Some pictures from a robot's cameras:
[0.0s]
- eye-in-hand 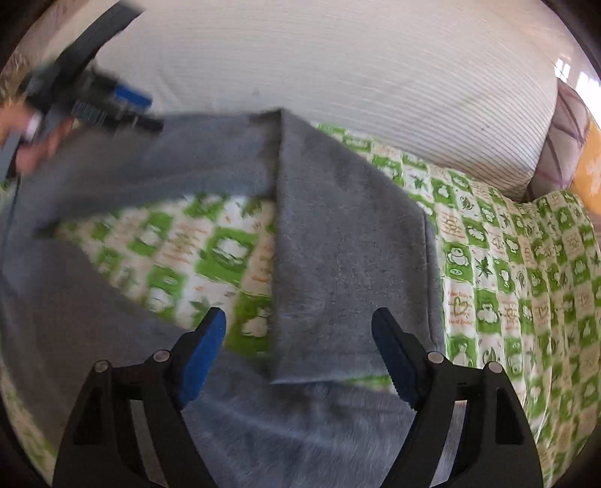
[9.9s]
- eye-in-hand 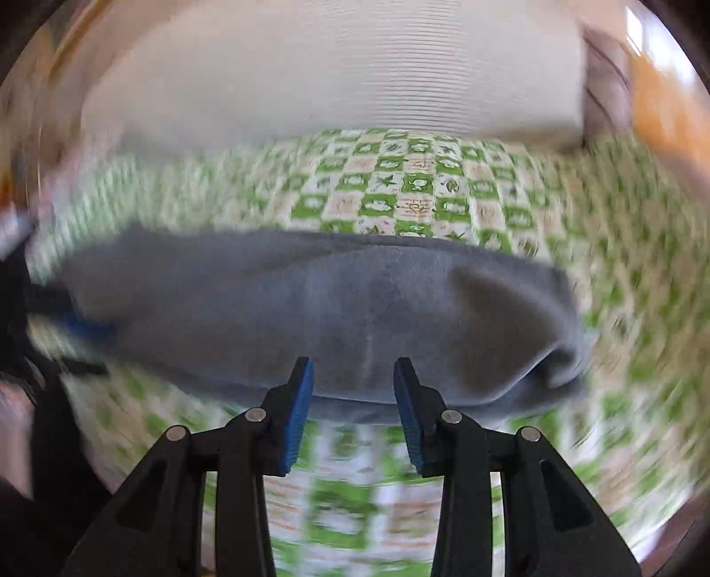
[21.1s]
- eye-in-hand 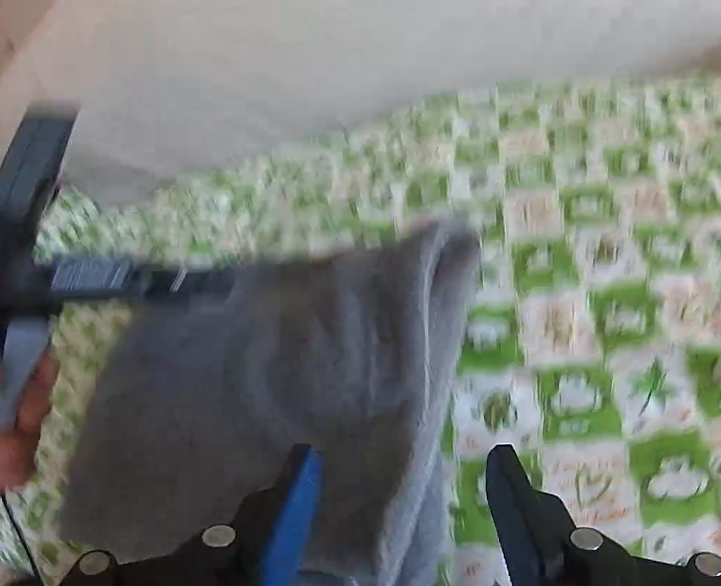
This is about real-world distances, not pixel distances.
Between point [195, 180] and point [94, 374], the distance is 29 cm.
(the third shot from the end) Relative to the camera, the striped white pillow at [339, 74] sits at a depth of 28 cm.
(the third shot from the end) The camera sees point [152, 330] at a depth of 13 cm.
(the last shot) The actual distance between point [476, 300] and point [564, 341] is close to 6 cm.
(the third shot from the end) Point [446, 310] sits 15 cm from the camera.
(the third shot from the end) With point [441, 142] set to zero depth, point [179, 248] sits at -15 cm.
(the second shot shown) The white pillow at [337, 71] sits 38 cm from the camera.
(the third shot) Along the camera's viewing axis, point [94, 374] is 40 cm out.
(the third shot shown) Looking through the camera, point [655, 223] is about 24 cm away.
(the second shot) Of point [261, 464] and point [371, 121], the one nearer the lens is point [261, 464].
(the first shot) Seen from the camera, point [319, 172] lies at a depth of 21 cm.
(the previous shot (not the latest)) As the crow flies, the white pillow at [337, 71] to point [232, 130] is 27 cm.
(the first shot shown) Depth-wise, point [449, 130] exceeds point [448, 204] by 8 cm.
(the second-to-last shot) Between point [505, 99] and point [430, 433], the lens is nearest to point [430, 433].
